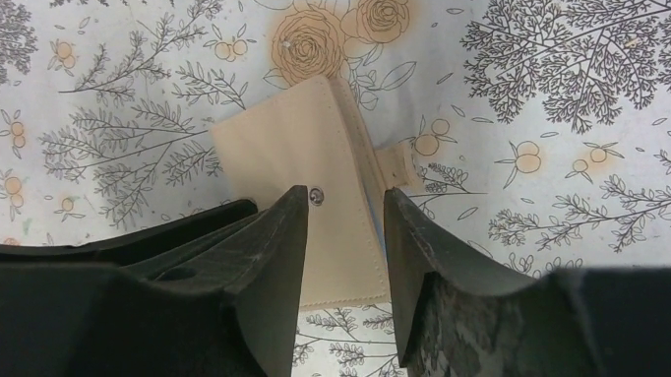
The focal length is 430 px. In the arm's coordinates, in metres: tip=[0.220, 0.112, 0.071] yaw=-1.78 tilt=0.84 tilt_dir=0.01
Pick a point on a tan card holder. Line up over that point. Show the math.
Tan card holder: at (292, 143)
Where the gripper would land: (374, 177)
Offset right in the image ≈ -0.041 m
Offset up in the image ≈ 0.016 m
Image right, in the arm's axes = (cos(yaw), sin(yaw)) = (cos(-1.78), sin(-1.78)) = (-0.208, -0.978)
Image up, in the arm's axes = (-sin(yaw), cos(yaw)) = (0.978, -0.208)
Move = offset right · image right + offset up · image up = -0.041 · (-0.208, -0.978) + 0.016 · (0.978, -0.208) = (0.024, 0.037) m
New position = tip + move = (0.220, 0.112) + (0.024, 0.037) = (0.244, 0.149) m
Distance to move = √(0.024² + 0.037²) = 0.044 m
Already lined up (within 0.02 m)? 0.044 ≥ 0.02, so no
